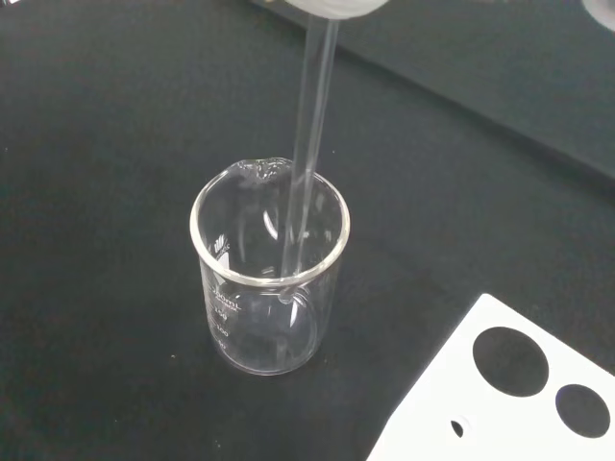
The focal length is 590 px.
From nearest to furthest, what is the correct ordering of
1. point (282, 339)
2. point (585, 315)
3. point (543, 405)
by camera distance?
point (282, 339)
point (543, 405)
point (585, 315)

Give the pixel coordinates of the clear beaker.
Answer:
(269, 278)

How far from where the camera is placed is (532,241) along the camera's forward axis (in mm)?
381

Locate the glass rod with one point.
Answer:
(307, 155)

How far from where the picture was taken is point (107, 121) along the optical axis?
0.416 meters

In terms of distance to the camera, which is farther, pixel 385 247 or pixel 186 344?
pixel 385 247

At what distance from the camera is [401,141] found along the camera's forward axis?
1.409 feet

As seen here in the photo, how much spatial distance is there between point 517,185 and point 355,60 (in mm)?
170

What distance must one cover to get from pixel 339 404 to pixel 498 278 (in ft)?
0.428

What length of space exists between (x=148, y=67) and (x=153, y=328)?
0.752 ft

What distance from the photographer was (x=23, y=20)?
1.576 feet

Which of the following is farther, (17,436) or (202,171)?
(202,171)

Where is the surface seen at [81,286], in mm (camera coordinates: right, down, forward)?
(-129, 31, 333)

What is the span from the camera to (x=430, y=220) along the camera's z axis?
1.262 ft

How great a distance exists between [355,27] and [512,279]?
0.271m

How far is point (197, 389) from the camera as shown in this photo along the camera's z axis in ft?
0.990

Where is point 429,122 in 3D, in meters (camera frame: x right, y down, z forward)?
(0.090, -0.083, 0.445)

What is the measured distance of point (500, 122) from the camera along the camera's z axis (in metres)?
0.451

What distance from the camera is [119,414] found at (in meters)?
0.291
